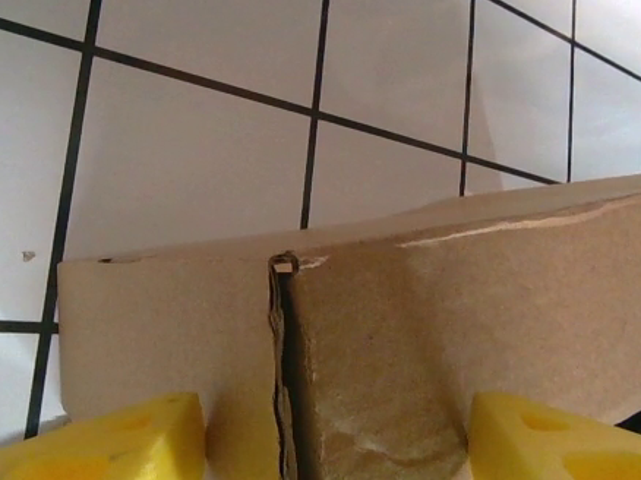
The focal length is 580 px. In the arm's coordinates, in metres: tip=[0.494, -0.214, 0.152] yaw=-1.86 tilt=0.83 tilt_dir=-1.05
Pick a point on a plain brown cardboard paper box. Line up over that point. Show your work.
Plain brown cardboard paper box: at (583, 299)
Going straight down, the gripper lands at: (333, 418)
Error right in the image ≈ 0.051 m
Error up in the image ≈ 0.017 m
Image right, in the arm's axes = (cos(yaw), sin(yaw)) = (cos(-1.86), sin(-1.86)) = (-0.285, -0.958)
Image up, in the arm's axes = (-sin(yaw), cos(yaw)) = (0.958, -0.285)
Move = error right × image right + error up × image up = 0.051 × (-0.285, -0.958) + 0.017 × (0.958, -0.285) = (0.002, -0.054) m
Target = tip + move = (0.494, -0.214) + (0.002, -0.054) = (0.496, -0.268) m
Distance to move = √(0.002² + (-0.054)²) = 0.054 m
Lined up to begin with (within 0.02 m)? 0.054 ≥ 0.02, so no
